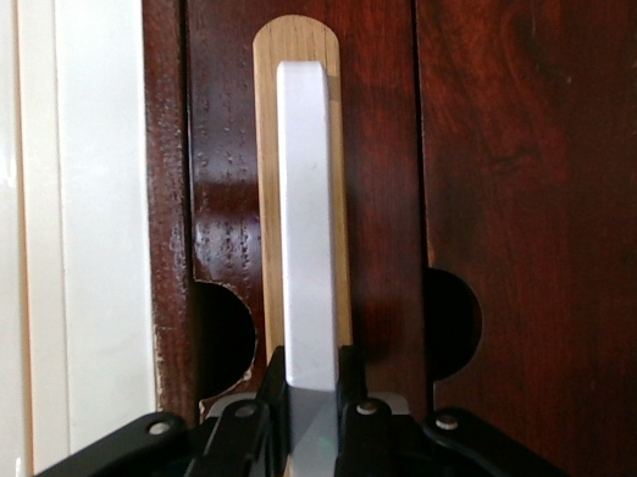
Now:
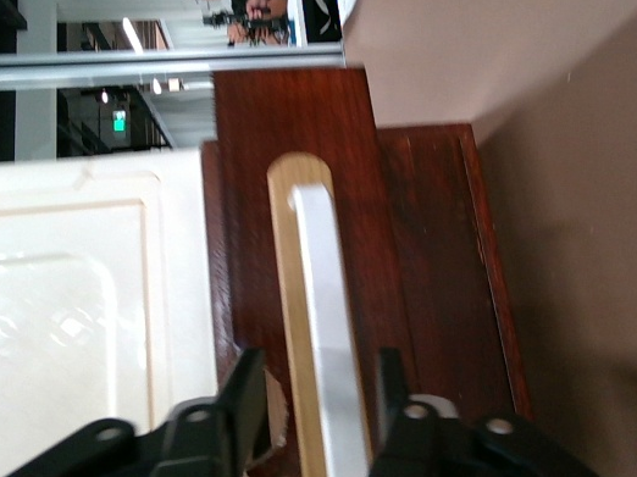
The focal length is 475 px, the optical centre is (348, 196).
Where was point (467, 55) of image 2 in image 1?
out of view
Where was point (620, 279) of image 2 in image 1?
out of view
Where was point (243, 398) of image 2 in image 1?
on the gripper
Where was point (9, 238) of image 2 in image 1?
out of view
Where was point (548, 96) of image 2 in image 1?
out of view
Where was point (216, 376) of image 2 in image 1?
[154, 309]
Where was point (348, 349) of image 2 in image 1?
moved
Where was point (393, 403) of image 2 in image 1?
on the gripper
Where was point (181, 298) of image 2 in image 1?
[92, 160]
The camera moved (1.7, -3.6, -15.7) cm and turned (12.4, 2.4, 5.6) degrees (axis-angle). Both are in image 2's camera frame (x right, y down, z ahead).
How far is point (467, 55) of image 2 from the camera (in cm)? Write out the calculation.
In image 1: out of view, so can't triangulate
Depth: about 35.1 cm
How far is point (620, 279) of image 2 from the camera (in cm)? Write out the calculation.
In image 1: out of view, so can't triangulate
Depth: about 22.0 cm
